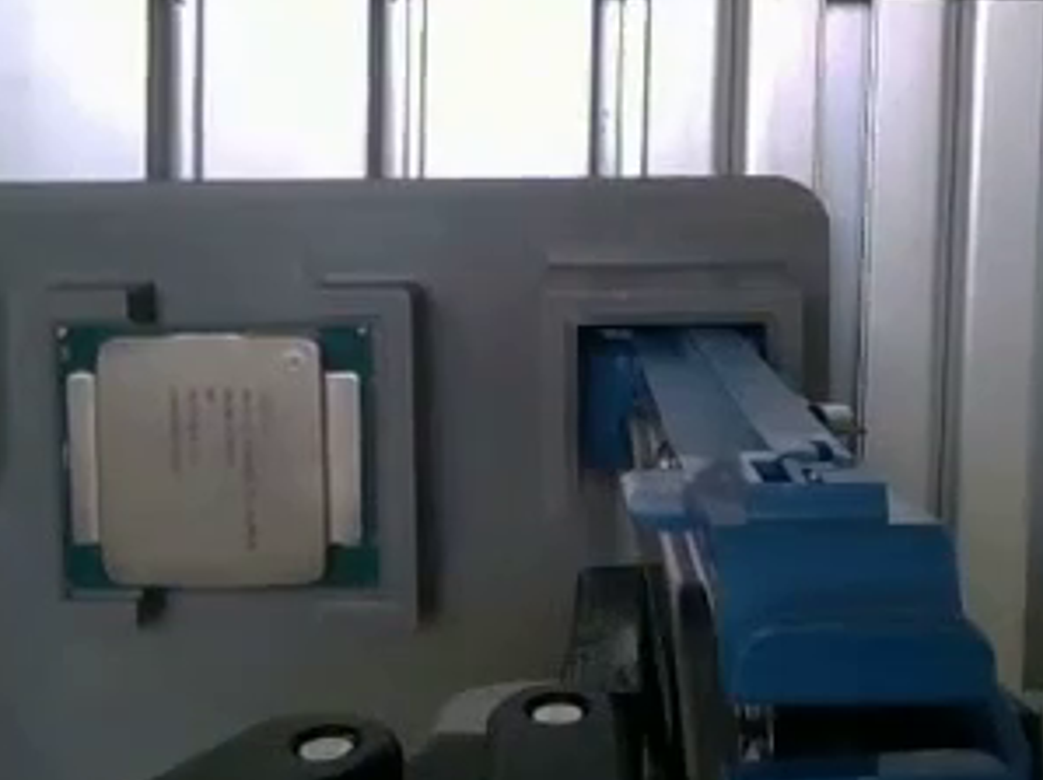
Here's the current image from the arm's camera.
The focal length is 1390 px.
(1) Please work out how wide the processor chip at (208, 417) is. Tell me briefly.
Solution: Around 1.5 in, I'd say.
(2) Distance of the processor chip at (208, 417) from the lens? Tell me briefly.
Solution: Approximately 8.9 in.
